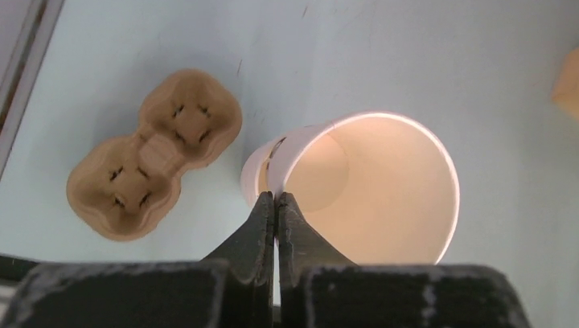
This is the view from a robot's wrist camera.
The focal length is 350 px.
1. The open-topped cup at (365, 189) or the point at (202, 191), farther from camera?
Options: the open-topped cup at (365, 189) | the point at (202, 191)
the point at (202, 191)
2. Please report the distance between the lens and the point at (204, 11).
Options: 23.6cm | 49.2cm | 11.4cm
49.2cm
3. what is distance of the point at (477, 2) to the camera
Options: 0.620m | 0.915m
0.620m
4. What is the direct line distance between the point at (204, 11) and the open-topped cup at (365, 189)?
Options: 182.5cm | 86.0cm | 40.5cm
40.5cm
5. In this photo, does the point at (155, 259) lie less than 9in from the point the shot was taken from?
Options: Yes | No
No
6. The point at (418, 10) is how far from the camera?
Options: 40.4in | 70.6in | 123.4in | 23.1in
23.1in
